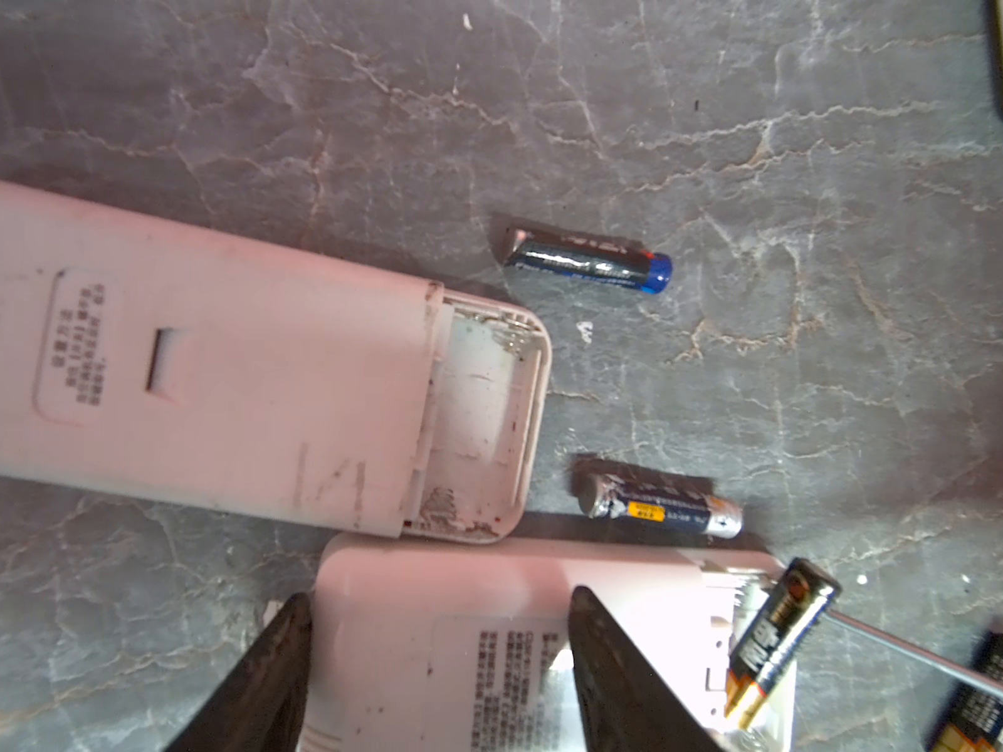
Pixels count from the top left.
With x increasing rightward in the image, would sorting the list [the black-and-gold battery seen at (806, 588), the blue-tipped battery seen at (568, 254)] by ascending x leave it unchanged?
A: yes
B: no
Answer: B
To decrease the gap between the yellow-labelled battery seen at (652, 512) and the black-and-gold battery seen at (806, 588) by moving only the yellow-labelled battery seen at (652, 512), do I sweep it left or right in the image?
A: left
B: right
Answer: B
If the items were numbered upward starting from the bottom of the picture, which of the black-and-gold battery seen at (806, 588) or the blue-tipped battery seen at (568, 254) gets the smaller number?
A: the blue-tipped battery
B: the black-and-gold battery
Answer: B
To approach the yellow-labelled battery seen at (652, 512), should a gripper at the image's centre head right or left in the picture?
A: right
B: left
Answer: A
